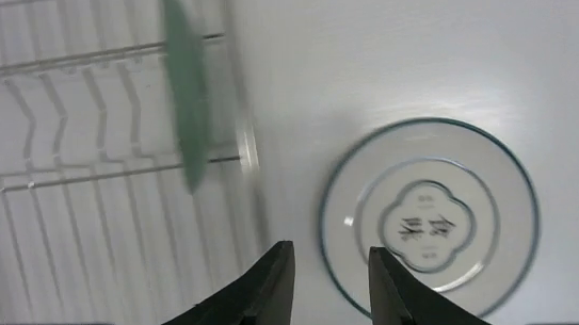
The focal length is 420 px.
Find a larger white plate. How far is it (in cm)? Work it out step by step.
Position in the image: (431, 190)
Edges: (320, 216), (537, 216)
Size in the image = 537 − 320 = 217 px
Real size ≈ 20.5 cm
Distance = focal length × real size / size in the image = 420 × 20.5 / 217 = 39.7 cm
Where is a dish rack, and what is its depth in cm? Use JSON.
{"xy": [99, 238], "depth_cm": 41.1}
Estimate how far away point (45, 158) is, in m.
0.403
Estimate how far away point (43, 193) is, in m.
0.407
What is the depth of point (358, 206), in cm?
39.9
